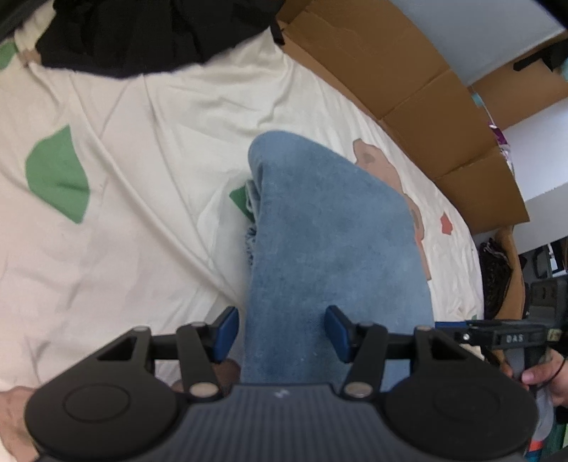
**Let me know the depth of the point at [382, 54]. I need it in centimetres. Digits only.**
38.0

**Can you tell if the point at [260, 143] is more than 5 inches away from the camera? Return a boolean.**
True

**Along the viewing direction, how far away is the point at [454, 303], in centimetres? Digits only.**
41.5

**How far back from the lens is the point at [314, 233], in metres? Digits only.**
0.168

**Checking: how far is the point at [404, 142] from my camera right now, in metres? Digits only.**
0.512

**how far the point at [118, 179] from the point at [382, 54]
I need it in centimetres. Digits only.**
51.1

